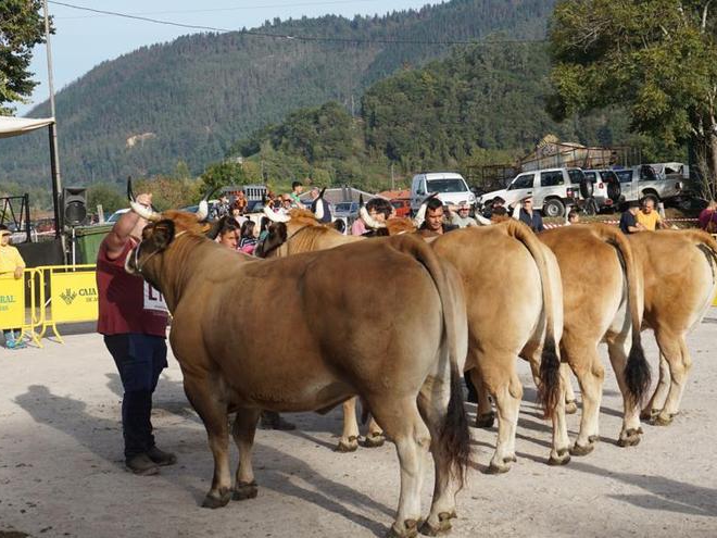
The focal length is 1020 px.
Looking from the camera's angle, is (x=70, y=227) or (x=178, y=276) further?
(x=70, y=227)

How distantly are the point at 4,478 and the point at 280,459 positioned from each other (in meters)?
2.22

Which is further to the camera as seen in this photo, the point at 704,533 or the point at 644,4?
the point at 644,4

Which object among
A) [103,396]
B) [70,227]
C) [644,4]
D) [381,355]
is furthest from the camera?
[644,4]

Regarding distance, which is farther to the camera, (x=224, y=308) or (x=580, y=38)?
(x=580, y=38)

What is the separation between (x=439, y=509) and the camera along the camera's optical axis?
21.2 ft

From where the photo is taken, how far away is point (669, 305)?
381 inches

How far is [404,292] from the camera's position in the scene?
621cm

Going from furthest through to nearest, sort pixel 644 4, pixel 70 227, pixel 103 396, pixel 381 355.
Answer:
pixel 644 4 → pixel 70 227 → pixel 103 396 → pixel 381 355

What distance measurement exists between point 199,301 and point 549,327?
8.97ft

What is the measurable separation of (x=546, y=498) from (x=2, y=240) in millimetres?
11890

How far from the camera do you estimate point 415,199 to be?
39.0 meters

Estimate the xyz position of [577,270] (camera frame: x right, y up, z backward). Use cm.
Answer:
(189, -1, -879)

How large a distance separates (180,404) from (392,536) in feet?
17.3

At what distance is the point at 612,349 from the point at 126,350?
14.4 feet

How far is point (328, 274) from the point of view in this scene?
643 cm

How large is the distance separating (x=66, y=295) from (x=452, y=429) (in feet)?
39.6

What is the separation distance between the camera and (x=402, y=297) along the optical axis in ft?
20.3

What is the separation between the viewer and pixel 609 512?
675cm

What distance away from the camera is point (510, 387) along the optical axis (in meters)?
8.11

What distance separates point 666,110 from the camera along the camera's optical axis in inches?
1461

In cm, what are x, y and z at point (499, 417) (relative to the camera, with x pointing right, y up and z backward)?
(113, -119, -815)

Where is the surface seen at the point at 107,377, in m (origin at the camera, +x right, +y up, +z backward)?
(-3.23, -1.40, -13.07)
